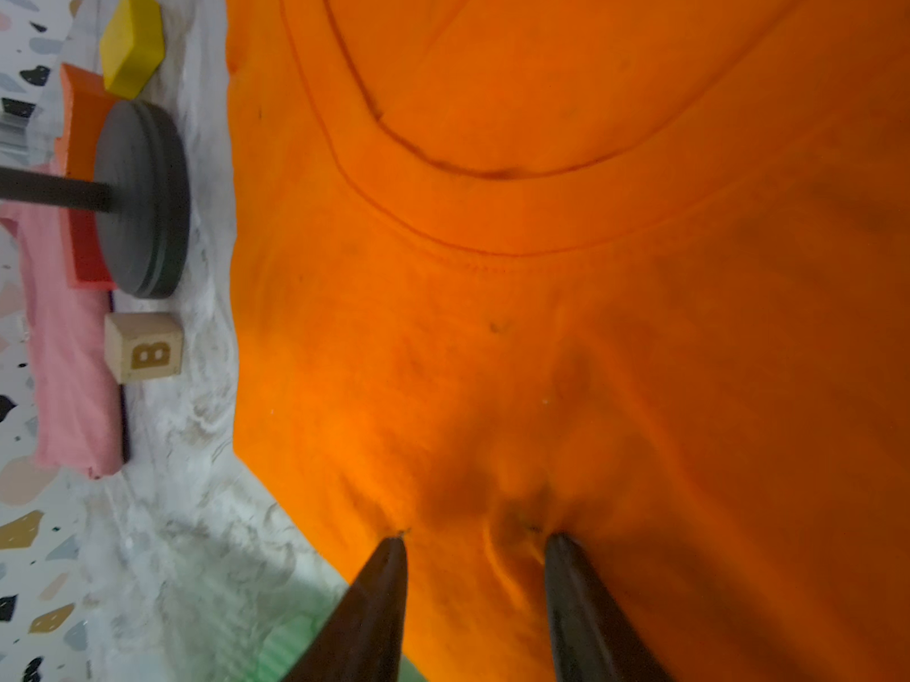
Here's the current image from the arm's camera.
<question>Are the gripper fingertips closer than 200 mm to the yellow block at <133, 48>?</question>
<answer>no</answer>
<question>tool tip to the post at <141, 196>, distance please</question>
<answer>25 cm</answer>
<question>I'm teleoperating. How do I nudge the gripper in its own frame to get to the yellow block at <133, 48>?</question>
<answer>left: 20 cm, up: 13 cm, forward: 19 cm</answer>
